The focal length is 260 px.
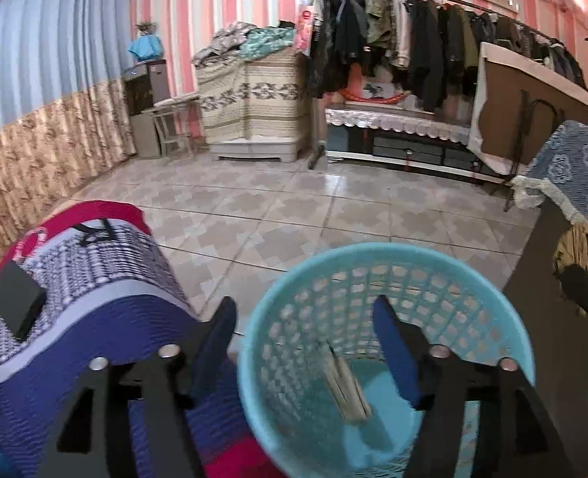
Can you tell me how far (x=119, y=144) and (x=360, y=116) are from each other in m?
2.423

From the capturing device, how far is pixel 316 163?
1826 mm

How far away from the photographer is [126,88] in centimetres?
193.8

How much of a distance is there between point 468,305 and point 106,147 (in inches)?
117.87

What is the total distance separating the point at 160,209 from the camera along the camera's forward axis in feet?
4.644

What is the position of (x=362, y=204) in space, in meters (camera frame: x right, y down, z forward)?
(0.360, -0.182, 1.330)

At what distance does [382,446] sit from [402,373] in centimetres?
32.2

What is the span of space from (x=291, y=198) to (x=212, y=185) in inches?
22.64

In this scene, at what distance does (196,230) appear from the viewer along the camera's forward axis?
1210mm

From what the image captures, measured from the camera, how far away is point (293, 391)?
11.14 inches

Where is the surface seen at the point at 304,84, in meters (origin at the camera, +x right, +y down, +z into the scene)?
(0.069, -1.101, 1.602)

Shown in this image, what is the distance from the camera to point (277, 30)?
4.491 ft

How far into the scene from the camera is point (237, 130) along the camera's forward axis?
5.741 feet

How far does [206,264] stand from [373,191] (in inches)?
39.72

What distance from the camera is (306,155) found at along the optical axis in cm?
197.0

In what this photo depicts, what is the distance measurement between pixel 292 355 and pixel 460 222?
4.227ft

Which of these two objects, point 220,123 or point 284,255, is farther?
point 220,123

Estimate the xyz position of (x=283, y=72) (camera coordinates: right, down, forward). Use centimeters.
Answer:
(-8.0, -109.4, 144.5)

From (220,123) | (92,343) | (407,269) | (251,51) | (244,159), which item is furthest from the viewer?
(244,159)

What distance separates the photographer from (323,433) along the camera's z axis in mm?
293

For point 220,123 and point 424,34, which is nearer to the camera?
point 424,34

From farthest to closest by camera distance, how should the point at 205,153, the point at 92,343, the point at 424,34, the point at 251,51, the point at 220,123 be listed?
the point at 205,153
the point at 220,123
the point at 251,51
the point at 424,34
the point at 92,343

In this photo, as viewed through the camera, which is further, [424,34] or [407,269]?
[424,34]
